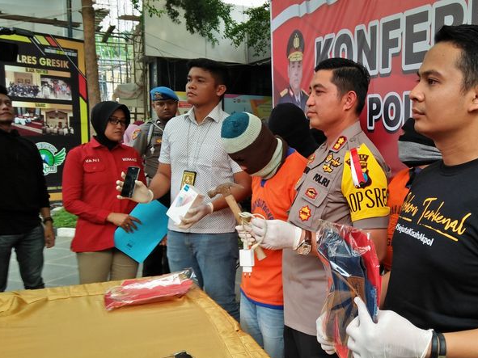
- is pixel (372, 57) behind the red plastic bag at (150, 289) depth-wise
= yes
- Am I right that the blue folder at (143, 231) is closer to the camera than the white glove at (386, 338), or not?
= no
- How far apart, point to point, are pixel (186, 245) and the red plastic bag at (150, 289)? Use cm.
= 58
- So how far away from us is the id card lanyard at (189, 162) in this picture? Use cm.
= 266
